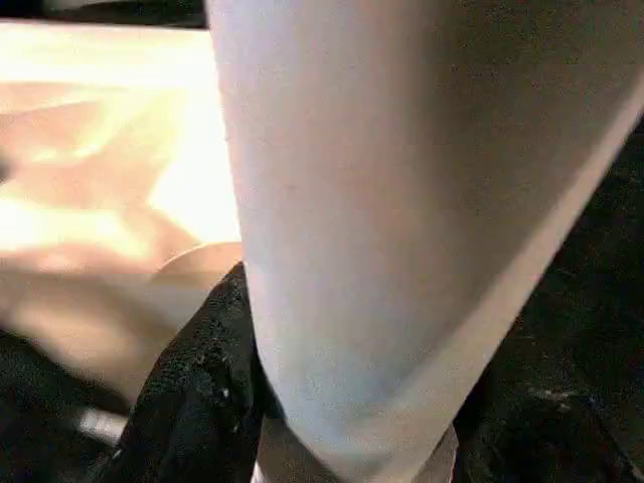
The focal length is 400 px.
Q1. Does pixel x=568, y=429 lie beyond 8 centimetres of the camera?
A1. No

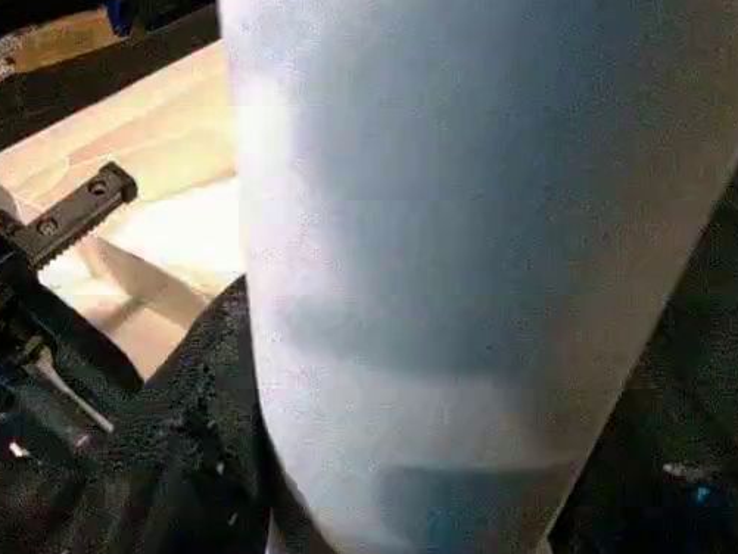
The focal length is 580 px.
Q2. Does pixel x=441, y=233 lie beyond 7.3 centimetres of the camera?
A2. No

